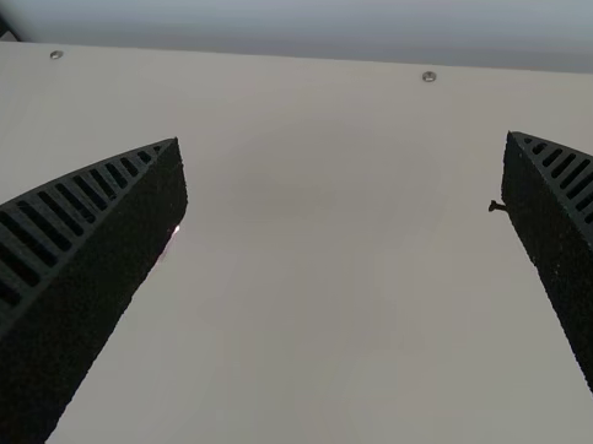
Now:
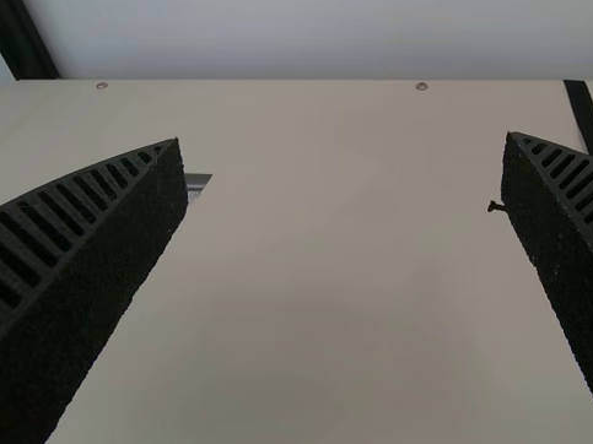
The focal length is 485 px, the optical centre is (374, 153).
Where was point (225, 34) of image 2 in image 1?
out of view
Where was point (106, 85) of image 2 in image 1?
[61, 54]
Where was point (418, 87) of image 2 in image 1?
[424, 77]
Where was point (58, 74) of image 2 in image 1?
[8, 27]
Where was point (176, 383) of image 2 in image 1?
out of view
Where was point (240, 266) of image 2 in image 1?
[218, 354]
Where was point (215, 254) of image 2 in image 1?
[191, 334]
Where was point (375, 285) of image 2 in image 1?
[364, 394]
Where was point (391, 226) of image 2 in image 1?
[385, 305]
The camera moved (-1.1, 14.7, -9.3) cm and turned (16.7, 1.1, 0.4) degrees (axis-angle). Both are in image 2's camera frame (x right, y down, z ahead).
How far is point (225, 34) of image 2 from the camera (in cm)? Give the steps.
In image 1: out of view, so can't triangulate
Estimated depth ≈ 66.3 cm
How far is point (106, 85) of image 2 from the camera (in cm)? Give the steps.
In image 1: (61, 54)
Lens distortion: small
With the camera's turn undone = (61, 54) rotated by (-16.7, -1.1, -0.4) degrees = (53, 199)
Shift in y = 199 - 85 = 114 px
Pixels from centre = 199 - 153 = 46 px
Depth = (focal length × move down - pixels from centre × move ahead) / shift = (485 × 14.7 - 46 × (-9.3)) / 114 = (7129.5 - (-427.8)) / 114 = 7557.3 / 114 = 66.3 cm
